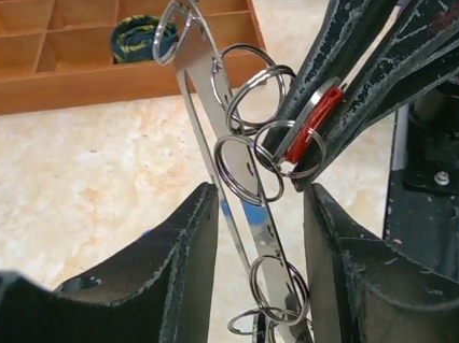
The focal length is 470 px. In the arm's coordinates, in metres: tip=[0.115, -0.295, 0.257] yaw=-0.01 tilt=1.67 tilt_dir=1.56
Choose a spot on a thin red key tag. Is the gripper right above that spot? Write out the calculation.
Thin red key tag: pixel (331, 98)
Going straight down, the gripper lands at: (260, 196)
Error right in the image ~ 0.018 m
Error up in the image ~ -0.009 m, ignoring height (the point only appears above the landing spot because of the viewpoint)
Image right, in the arm's axes = (cos(yaw), sin(yaw)) = (cos(-0.01), sin(-0.01)) = (1.000, -0.010)
Image up, in the arm's axes = (-sin(yaw), cos(yaw)) = (0.010, 1.000)
Move = error right * image right + error up * image up = 0.018 * (1.000, -0.010) + (-0.009) * (0.010, 1.000) = (0.018, -0.009) m
Target = tip + move = (0.115, -0.295) + (0.018, -0.009) = (0.133, -0.304) m
Length of the move = sqrt(0.018**2 + (-0.009)**2) = 0.02012 m
Lined up (within 0.02 m)? 0.02012 >= 0.02, so no
